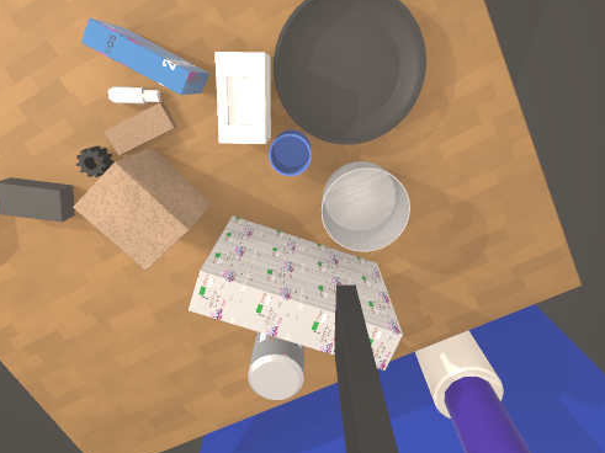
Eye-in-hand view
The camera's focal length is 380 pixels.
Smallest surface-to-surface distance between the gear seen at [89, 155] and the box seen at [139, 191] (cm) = 1.5
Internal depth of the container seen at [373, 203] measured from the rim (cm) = 4.9
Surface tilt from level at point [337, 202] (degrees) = 0
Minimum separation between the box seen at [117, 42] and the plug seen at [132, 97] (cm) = 1.8
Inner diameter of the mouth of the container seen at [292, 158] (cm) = 3.9
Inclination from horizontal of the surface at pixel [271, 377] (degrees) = 0
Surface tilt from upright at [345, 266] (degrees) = 0
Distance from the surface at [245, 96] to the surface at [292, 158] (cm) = 9.1
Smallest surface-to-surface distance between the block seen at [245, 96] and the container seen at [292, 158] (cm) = 0.5
